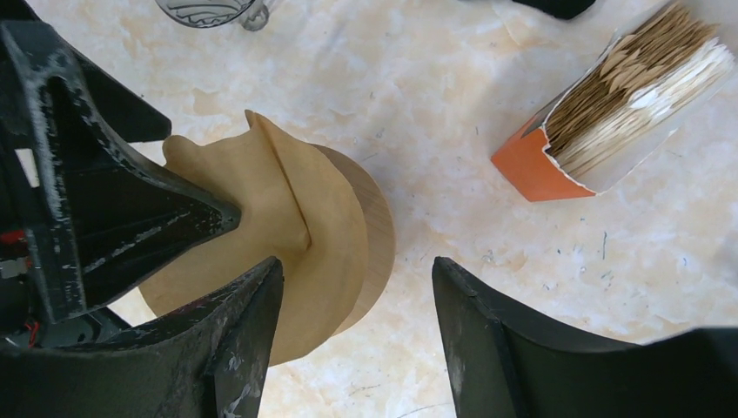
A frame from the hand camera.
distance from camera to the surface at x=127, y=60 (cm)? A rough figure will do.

41 cm.

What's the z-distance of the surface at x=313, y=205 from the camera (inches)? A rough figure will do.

7 in.

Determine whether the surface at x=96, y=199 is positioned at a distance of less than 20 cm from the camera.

Yes.

